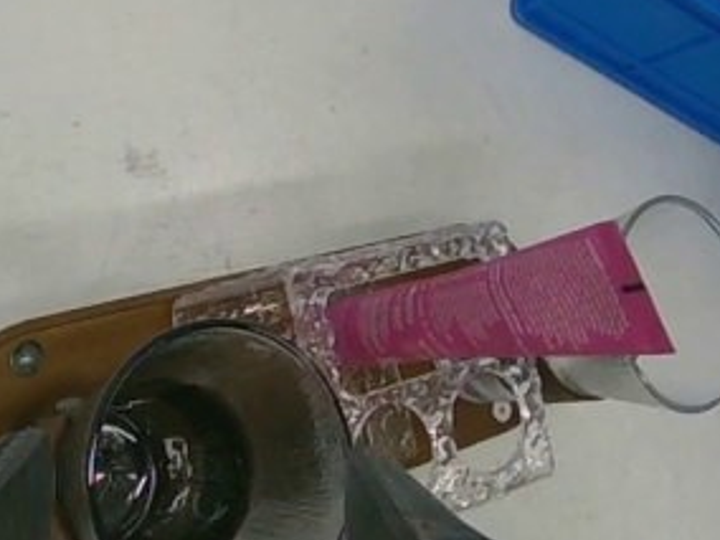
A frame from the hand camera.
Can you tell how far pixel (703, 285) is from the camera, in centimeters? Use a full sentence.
Pixel (703, 285) lies at roughly 42.7 centimeters from the camera.
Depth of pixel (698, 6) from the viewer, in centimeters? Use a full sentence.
From the viewpoint of this photo, pixel (698, 6) is 53.4 centimeters away.
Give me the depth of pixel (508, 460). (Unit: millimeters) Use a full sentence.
Pixel (508, 460) appears at a camera distance of 367 millimeters.
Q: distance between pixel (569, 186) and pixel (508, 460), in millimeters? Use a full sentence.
Measured in 3D, the distance from pixel (569, 186) to pixel (508, 460) is 246 millimeters.
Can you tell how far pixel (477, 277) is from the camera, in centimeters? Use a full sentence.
In camera coordinates, pixel (477, 277) has a depth of 34.0 centimeters.
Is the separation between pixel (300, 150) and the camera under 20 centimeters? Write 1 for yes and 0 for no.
0
